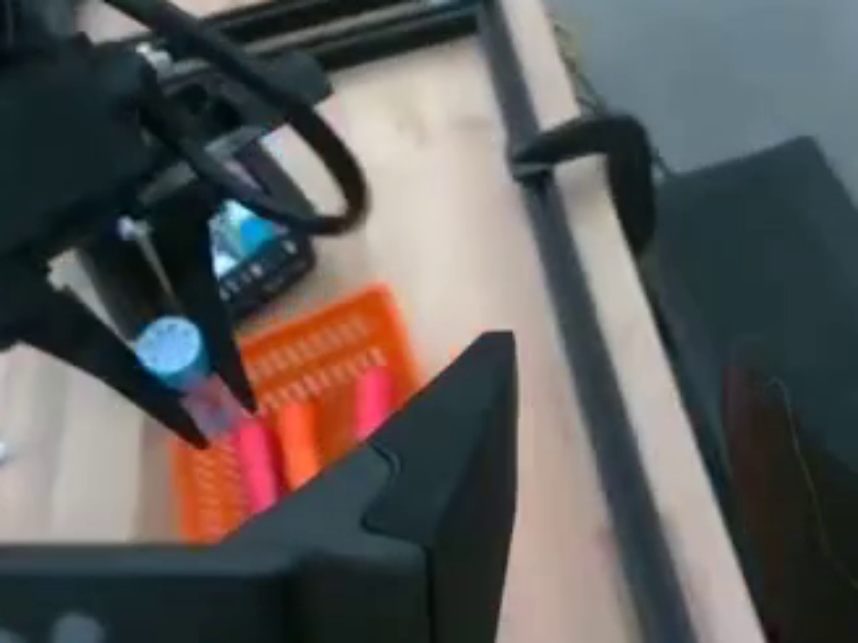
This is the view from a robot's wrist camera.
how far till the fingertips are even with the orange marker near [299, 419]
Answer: 25.4 cm
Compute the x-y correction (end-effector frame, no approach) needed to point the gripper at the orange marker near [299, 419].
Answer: left 12.7 cm, then down 18.4 cm
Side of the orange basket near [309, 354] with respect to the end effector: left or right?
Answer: left
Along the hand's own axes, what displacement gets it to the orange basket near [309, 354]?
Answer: left 12.2 cm, then down 15.4 cm, then forward 26.6 cm
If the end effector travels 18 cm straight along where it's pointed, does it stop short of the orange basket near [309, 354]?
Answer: yes
